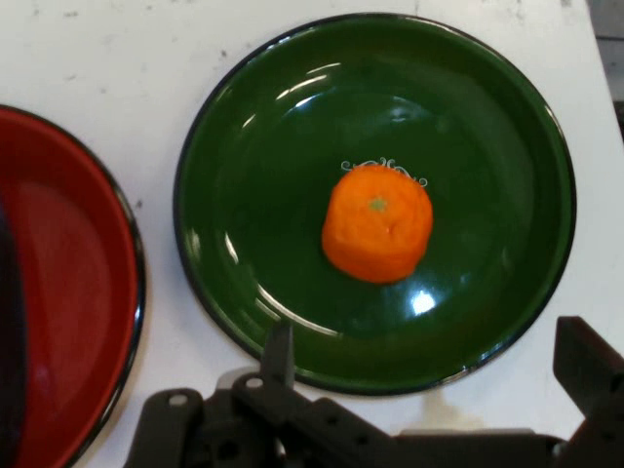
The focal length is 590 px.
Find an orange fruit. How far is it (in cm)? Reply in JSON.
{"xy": [377, 222], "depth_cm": 31.1}
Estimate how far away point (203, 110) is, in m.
0.357
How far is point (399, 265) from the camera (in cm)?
31.8
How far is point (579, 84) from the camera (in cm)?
37.9
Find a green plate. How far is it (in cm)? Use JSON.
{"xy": [254, 166], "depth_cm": 37.4}
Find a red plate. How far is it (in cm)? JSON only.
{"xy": [68, 293], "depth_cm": 35.9}
